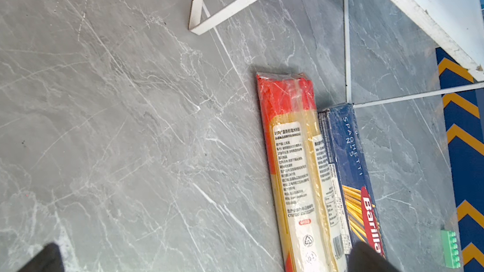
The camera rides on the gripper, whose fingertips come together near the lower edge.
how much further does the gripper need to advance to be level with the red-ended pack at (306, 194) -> about 169 mm
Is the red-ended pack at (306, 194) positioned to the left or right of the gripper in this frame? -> right
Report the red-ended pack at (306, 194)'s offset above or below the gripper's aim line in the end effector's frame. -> down: 141 mm
